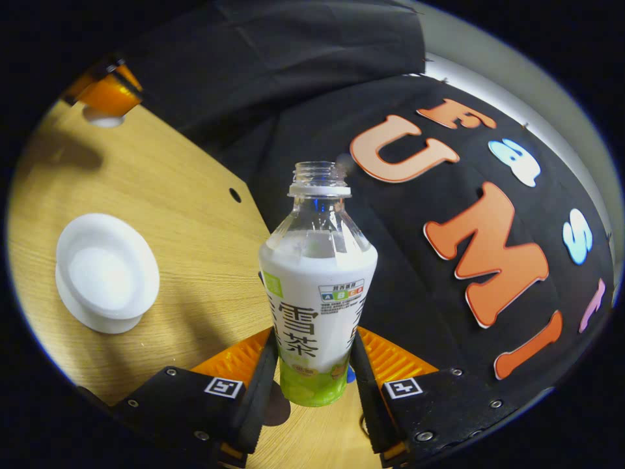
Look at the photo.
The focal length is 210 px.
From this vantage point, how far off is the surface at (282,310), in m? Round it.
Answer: 0.09 m
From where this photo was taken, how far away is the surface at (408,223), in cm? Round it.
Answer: 50 cm
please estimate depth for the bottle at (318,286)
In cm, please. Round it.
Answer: 8 cm
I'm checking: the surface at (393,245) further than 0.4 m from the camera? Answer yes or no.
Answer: yes
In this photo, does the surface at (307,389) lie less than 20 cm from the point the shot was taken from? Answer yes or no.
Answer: yes
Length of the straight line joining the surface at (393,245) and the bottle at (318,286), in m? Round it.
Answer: 0.46 m
